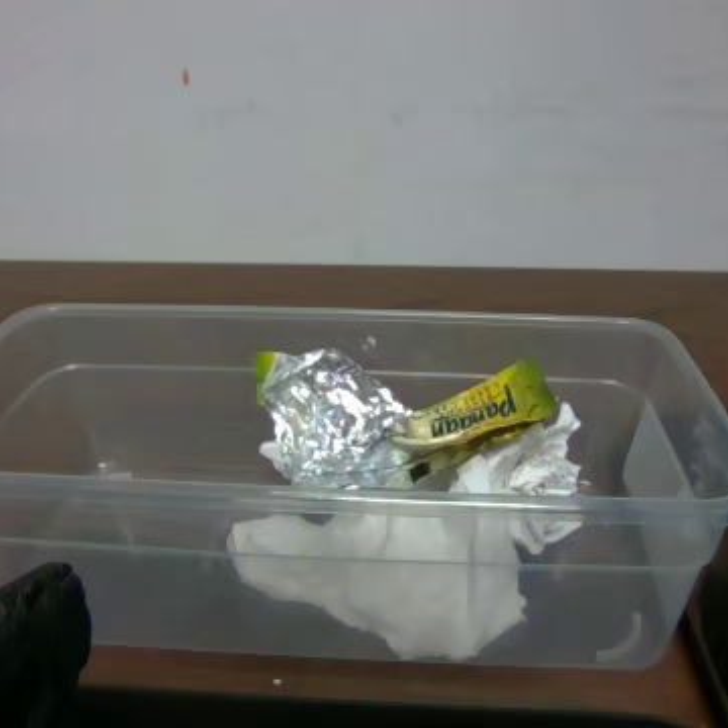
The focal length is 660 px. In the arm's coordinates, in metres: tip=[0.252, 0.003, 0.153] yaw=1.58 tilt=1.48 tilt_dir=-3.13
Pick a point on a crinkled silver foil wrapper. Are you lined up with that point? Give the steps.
Crinkled silver foil wrapper: at (338, 413)
Going straight down, the gripper lands: below the picture
Gap right in the picture ≈ -0.022 m
Gap up in the picture ≈ 0.194 m
Picture right, in the arm's axes = (cos(yaw), sin(yaw)) = (cos(1.58), sin(1.58)) = (-0.009, 1.000)
Picture up, in the arm's axes = (-sin(yaw), cos(yaw)) = (-1.000, -0.009)
Move = gap right × picture right + gap up × picture up = -0.022 × (-0.009, 1.000) + 0.194 × (-1.000, -0.009) = (-0.194, -0.024) m
Goal = tip + move = (0.252, 0.003) + (-0.194, -0.024) = (0.058, -0.021) m
Distance to move = √((-0.194)² + (-0.024)²) = 0.195 m
Lined up (within 0.02 m)? 0.195 ≥ 0.02, so no
